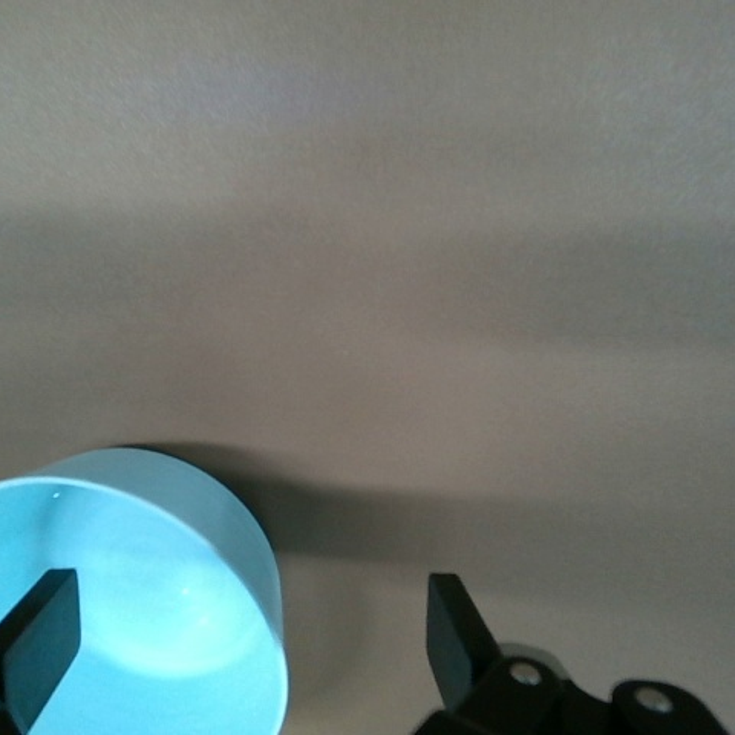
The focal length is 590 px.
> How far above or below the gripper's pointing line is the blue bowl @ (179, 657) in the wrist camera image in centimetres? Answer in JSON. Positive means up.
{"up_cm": -5.3}
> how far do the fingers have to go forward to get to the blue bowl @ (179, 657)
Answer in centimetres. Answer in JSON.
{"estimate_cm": 5.0}
